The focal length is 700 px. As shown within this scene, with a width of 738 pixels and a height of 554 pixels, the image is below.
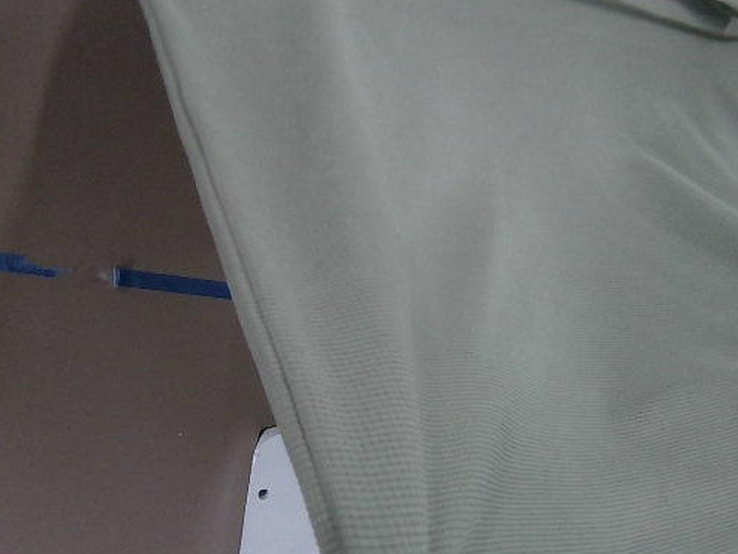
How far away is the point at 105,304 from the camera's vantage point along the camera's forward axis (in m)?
0.363

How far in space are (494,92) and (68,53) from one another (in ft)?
0.773

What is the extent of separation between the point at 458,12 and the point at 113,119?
0.673 ft

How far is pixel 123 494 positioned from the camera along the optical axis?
0.381 meters

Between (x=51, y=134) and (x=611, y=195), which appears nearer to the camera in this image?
(x=51, y=134)

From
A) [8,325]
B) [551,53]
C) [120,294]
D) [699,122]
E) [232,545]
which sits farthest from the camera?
[699,122]

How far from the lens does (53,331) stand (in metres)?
0.354

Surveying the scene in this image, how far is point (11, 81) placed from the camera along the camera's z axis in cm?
34.3

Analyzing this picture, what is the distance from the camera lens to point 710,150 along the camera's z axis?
493mm

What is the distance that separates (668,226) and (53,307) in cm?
37.3

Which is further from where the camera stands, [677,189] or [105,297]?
[677,189]

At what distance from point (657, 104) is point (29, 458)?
0.446 m

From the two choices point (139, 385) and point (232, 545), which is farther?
point (232, 545)

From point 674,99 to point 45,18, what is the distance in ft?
1.311

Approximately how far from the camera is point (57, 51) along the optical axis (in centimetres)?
34.9

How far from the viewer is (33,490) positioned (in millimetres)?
361

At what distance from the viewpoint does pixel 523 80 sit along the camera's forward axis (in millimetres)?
426

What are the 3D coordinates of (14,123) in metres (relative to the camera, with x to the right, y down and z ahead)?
(-0.179, -0.077, 0.346)

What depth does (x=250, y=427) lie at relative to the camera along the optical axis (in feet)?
1.337

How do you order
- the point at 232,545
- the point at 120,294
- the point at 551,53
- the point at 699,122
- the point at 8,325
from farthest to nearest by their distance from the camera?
the point at 699,122
the point at 551,53
the point at 232,545
the point at 120,294
the point at 8,325

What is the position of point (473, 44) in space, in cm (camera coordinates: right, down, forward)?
(6.1, -13.7, 41.2)

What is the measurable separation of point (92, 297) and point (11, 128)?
0.308 ft

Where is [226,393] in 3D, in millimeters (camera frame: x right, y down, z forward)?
(-82, 67, 399)
